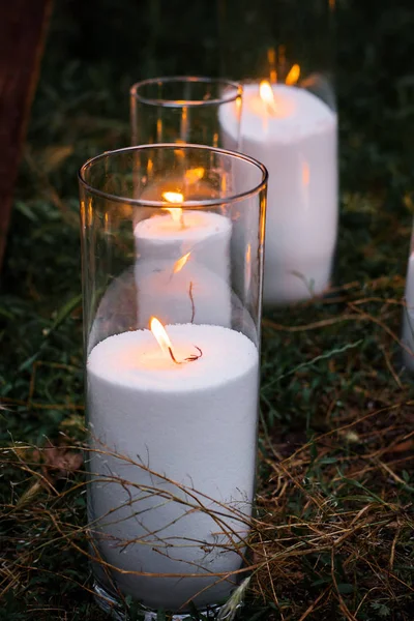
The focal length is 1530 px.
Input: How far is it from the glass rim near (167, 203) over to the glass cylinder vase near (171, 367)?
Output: The glass rim near (167, 203) and the glass cylinder vase near (171, 367) sit about 9.6 cm from each other.
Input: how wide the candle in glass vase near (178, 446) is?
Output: The real-world width of the candle in glass vase near (178, 446) is close to 9.0 cm.
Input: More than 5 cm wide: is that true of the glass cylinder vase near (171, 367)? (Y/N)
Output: Y
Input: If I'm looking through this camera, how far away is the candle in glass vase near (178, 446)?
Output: Looking through the camera, the candle in glass vase near (178, 446) is about 82.7 cm away.
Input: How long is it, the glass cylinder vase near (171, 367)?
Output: In real life, the glass cylinder vase near (171, 367) is about 25.6 cm long.
